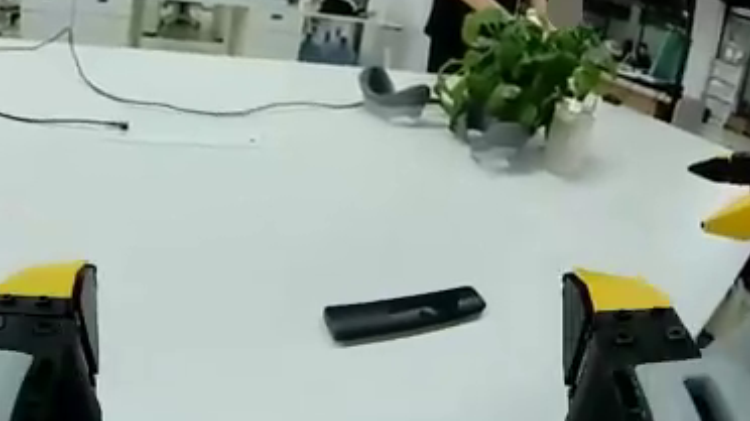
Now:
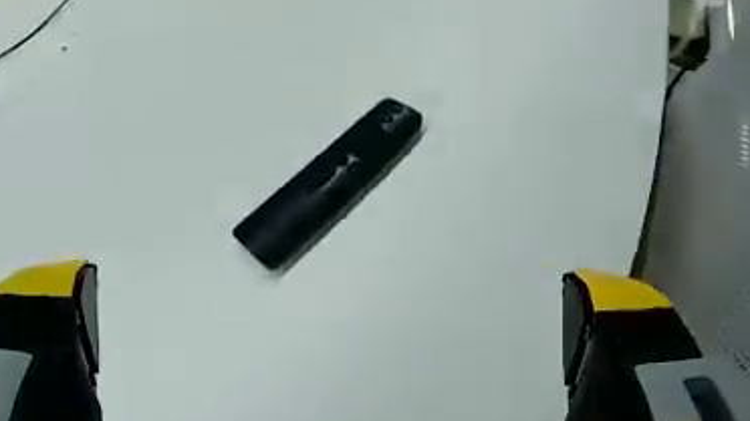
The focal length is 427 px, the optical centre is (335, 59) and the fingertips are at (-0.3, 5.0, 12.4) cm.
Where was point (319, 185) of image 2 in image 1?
[396, 311]
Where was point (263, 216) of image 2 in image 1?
[348, 310]
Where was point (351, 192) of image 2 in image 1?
[418, 325]
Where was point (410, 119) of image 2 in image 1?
[477, 305]
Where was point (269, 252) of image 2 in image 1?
[342, 333]
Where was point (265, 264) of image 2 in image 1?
[336, 340]
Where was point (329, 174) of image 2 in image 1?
[407, 309]
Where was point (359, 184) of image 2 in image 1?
[425, 323]
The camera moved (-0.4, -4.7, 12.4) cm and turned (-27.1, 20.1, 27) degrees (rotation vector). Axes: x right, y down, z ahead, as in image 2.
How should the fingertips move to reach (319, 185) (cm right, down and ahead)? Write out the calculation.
Match in image 1: (396, 311)
Lens distortion: too large to triangulate
Estimated depth ≈ 25.8 cm
Right of the camera ≈ -1.0 cm
Down from the camera ≈ 7.8 cm
From the fingertips = (right, down, depth) − fingertips = (-1.0, 7.8, 25.8) − (-0.3, 5.0, 12.4) = (-0.7, 2.8, 13.4) cm
Would closing now pinch that exact spot? no
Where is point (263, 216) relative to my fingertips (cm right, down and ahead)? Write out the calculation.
Match in image 1: (348, 310)
Lens distortion: too large to triangulate
Estimated depth ≈ 24.6 cm
Right of the camera ≈ -4.5 cm
Down from the camera ≈ 9.6 cm
From the fingertips = (right, down, depth) − fingertips = (-4.5, 9.6, 24.6) − (-0.3, 5.0, 12.4) = (-4.2, 4.6, 12.2) cm
Would closing now pinch that exact spot? no
